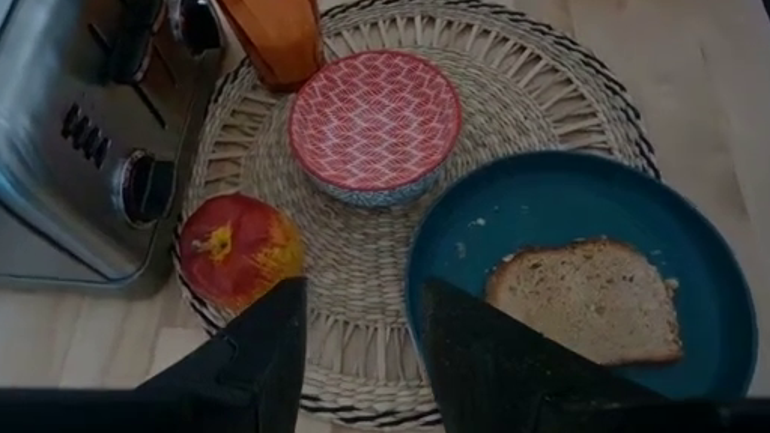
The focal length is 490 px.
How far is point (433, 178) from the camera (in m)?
0.329
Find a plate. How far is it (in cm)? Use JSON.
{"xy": [542, 199], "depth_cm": 34.5}
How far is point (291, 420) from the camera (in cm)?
8.6
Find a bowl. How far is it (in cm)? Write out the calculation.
Pixel: (375, 115)
Edge pixels: (289, 129), (459, 129)
Size in pixels = 459 − 289 = 170 px
Physical size ≈ 11.8 cm
Distance = focal length × physical size ÷ size in pixels = 490 × 11.8 ÷ 170 = 34.0 cm
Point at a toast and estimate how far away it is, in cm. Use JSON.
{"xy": [585, 290], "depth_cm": 31.2}
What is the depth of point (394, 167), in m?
0.323
